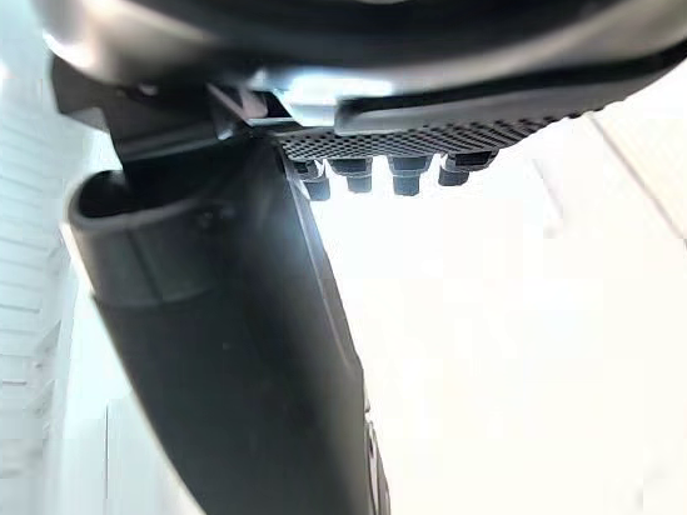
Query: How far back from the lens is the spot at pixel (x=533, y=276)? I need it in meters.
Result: 0.769 meters
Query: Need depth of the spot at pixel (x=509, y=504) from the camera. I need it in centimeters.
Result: 69.8 centimeters
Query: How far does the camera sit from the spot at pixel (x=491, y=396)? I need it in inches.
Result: 30.2 inches
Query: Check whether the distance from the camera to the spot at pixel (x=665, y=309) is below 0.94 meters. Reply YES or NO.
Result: YES
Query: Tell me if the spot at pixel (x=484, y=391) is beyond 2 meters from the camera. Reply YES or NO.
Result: NO
